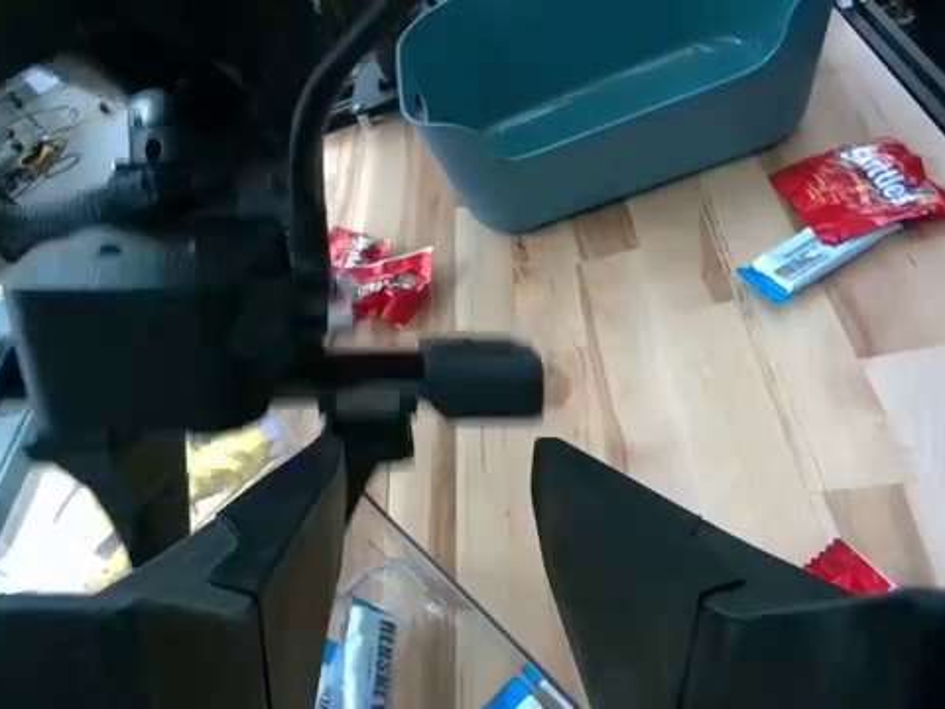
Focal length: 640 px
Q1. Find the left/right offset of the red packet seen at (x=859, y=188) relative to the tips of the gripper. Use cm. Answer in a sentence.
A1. The sideways correction needed to align the end effector with the red packet seen at (x=859, y=188) is 27.0 centimetres right.

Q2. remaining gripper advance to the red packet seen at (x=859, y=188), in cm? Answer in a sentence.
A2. The along-axis distance from the fingertips to the red packet seen at (x=859, y=188) works out to 29.4 centimetres.

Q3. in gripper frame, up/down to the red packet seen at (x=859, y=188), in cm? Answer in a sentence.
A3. To bring the jaws onto the red packet seen at (x=859, y=188) vertically in the wrist view, the gripper should travel 2.3 centimetres up.

